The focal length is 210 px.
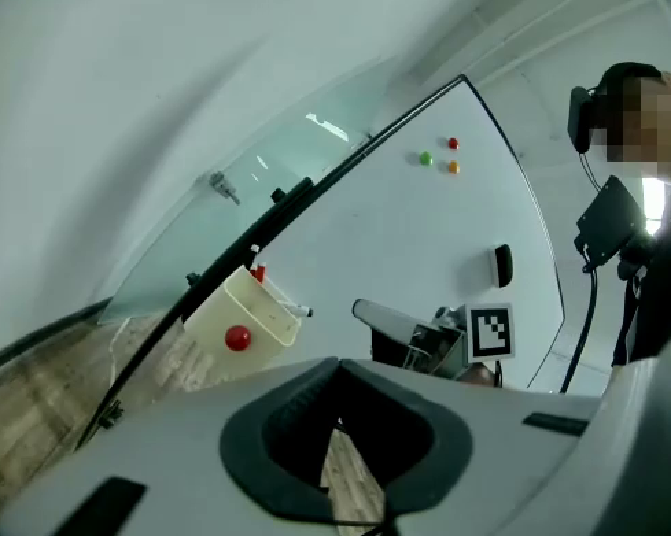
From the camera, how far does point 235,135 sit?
2.246 feet

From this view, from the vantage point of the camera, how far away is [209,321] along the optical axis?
0.720 feet

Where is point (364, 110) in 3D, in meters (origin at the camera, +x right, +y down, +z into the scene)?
(0.212, -1.165, 1.283)

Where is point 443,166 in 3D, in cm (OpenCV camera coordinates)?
(23.2, -21.6, 38.3)

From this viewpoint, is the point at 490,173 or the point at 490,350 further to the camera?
the point at 490,173

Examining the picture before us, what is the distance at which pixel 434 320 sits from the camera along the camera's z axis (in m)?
0.264

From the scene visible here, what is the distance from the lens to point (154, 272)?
0.871 m

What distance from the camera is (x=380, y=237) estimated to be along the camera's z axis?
36.8 cm

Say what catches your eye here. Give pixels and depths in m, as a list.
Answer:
- red magnet (238, 337): 0.214 m
- black eraser (502, 265): 0.419 m

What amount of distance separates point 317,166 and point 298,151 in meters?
0.343

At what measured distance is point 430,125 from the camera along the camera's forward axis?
0.366 metres

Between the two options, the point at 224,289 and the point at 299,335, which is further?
the point at 299,335

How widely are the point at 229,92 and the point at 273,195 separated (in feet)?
1.521

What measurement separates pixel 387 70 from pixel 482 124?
1196mm

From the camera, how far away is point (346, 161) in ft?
1.095

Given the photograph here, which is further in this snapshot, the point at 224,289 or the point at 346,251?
the point at 346,251

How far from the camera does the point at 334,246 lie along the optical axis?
349mm

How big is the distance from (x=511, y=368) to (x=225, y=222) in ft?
4.773
